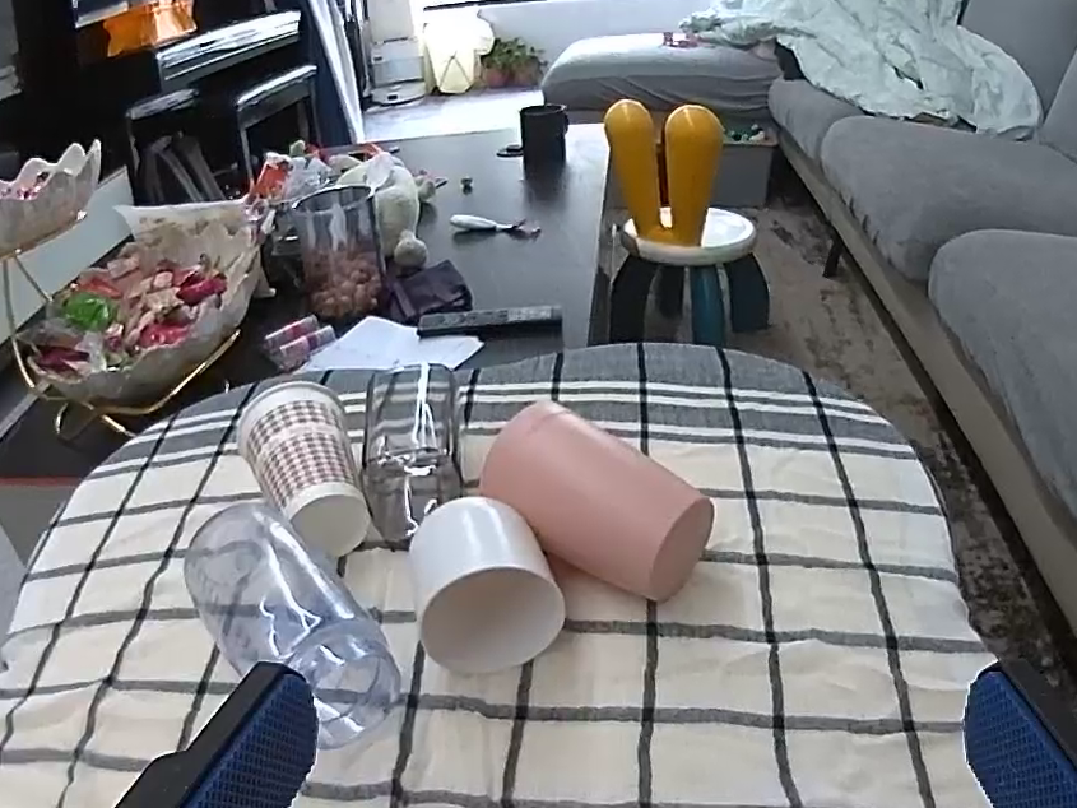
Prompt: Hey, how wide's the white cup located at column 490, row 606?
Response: 6.0cm

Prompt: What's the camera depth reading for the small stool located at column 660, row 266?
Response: 146.1cm

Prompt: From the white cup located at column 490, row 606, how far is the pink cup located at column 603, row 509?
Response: 7.4cm

